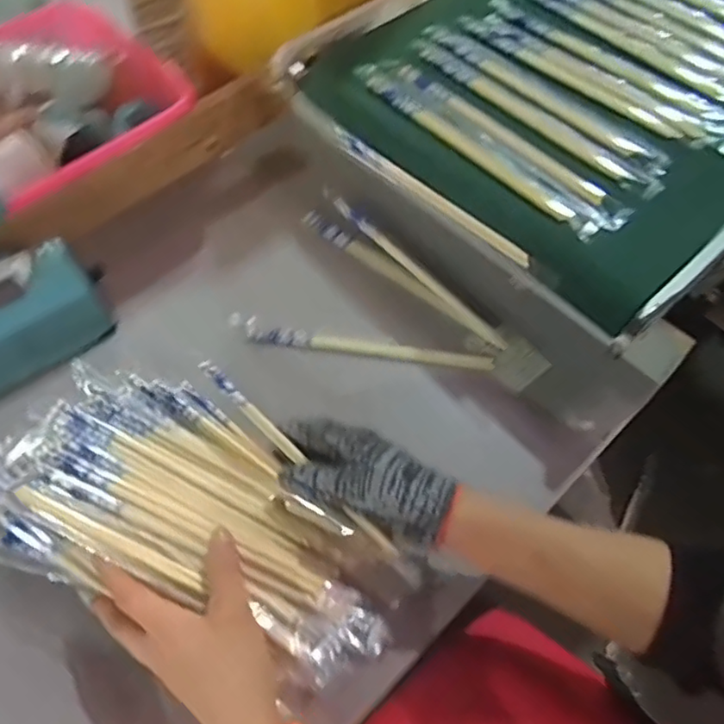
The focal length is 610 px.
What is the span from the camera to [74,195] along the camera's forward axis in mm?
601

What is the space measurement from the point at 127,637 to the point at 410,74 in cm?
51.0

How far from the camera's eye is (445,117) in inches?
20.66

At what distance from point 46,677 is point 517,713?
0.33m

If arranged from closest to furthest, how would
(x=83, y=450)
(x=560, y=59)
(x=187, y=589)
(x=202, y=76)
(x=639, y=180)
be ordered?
(x=187, y=589)
(x=83, y=450)
(x=639, y=180)
(x=560, y=59)
(x=202, y=76)

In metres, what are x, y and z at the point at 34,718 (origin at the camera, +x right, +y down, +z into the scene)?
(-0.217, 0.236, 0.402)

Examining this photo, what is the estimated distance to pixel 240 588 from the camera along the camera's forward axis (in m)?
0.38

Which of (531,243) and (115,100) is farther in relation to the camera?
(115,100)

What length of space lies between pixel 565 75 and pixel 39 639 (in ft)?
2.09

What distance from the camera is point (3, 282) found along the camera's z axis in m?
0.49

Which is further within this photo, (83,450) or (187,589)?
(83,450)

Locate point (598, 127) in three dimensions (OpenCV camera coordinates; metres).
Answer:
(0.208, -0.206, 0.533)

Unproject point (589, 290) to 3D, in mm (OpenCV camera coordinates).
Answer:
(177, -55, 473)

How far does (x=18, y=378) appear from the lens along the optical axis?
0.54 m

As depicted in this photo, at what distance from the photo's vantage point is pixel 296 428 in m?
0.46

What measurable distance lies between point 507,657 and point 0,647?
36.8 centimetres

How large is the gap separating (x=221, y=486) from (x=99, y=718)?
169 mm

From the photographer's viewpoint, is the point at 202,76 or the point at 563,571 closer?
the point at 563,571

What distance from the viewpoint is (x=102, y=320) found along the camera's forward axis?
537mm

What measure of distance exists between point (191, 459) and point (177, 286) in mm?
236

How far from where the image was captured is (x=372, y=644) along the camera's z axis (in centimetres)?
38.3

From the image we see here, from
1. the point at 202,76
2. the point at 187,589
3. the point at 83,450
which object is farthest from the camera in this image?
the point at 202,76

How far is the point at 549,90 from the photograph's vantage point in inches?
21.79
